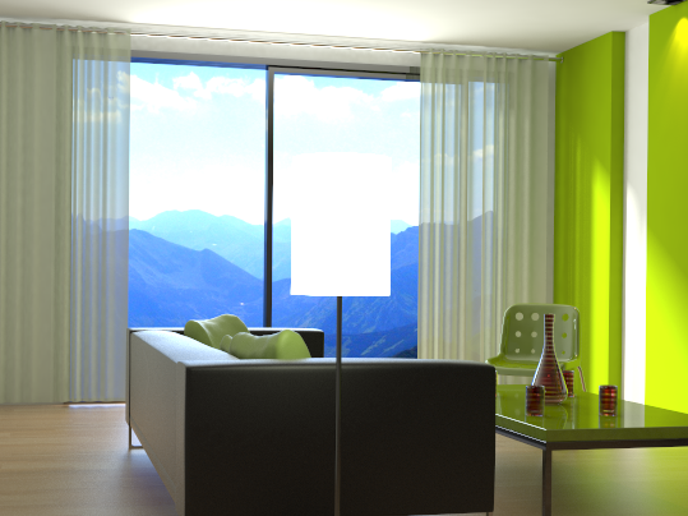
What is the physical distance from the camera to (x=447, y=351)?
8.41 m

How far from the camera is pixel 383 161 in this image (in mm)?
3200

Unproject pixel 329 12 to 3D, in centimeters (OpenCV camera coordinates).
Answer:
(-9, -161, 745)

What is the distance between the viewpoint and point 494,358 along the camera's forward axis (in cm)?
647

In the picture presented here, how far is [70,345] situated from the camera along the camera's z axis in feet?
25.4

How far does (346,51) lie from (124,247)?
2.18 meters

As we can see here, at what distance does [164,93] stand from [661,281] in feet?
27.7

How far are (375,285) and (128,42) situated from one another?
5.14m

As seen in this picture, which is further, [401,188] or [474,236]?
[401,188]

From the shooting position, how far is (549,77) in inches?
346

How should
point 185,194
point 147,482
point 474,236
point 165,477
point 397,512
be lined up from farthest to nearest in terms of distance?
point 185,194 > point 474,236 > point 147,482 > point 165,477 > point 397,512

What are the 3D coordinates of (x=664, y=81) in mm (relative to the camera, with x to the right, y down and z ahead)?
(2041, -1126, 7260)

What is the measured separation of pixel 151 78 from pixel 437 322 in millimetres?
7072

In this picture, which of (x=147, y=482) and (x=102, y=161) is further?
(x=102, y=161)

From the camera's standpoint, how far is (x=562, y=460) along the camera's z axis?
5.62 meters

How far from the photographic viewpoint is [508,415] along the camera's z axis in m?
4.57

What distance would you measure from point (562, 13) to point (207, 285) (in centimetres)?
781

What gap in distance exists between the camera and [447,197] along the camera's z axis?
8445 mm

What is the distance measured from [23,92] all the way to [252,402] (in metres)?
4.88

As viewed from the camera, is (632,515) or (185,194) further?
(185,194)

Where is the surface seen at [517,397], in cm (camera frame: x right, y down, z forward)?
(81, 65, 527)

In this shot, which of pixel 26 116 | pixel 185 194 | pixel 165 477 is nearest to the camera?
pixel 165 477

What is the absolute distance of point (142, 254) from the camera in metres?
14.1
